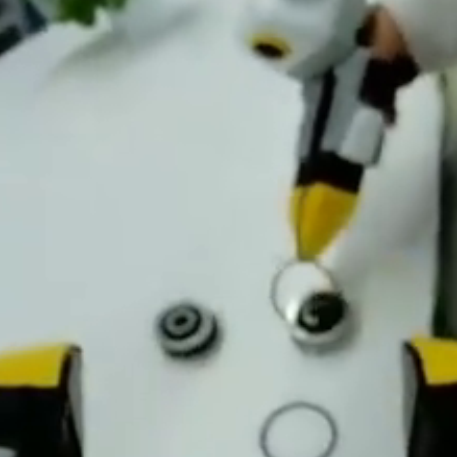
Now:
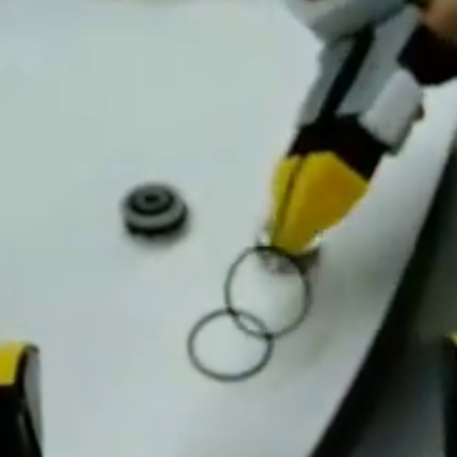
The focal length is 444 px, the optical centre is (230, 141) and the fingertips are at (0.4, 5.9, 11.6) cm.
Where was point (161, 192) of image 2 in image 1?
[187, 312]
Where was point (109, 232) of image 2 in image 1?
[151, 361]
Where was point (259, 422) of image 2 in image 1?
out of view
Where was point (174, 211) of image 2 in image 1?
[204, 329]
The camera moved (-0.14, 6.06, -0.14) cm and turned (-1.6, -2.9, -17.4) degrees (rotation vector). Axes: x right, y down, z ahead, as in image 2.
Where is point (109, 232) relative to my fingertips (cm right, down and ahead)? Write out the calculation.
Match in image 1: (151, 361)
Lens distortion: too large to triangulate
Estimated depth ≈ 28.7 cm
Right of the camera ≈ -8.2 cm
Down from the camera ≈ 6.1 cm
From the fingertips = (right, down, depth) - fingertips = (-8.2, 6.1, 28.7) - (0.4, 5.9, 11.6) = (-8.6, 0.2, 17.1) cm
Between the fingers? no
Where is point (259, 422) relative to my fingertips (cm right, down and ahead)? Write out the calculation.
Match in image 1: out of view, so can't triangulate
Estimated depth ≈ 17.8 cm
Right of the camera ≈ 1.4 cm
Down from the camera ≈ 13.2 cm
From the fingertips = (right, down, depth) - fingertips = (1.4, 13.2, 17.8) - (0.4, 5.9, 11.6) = (1.0, 7.3, 6.2) cm
Between the fingers? no
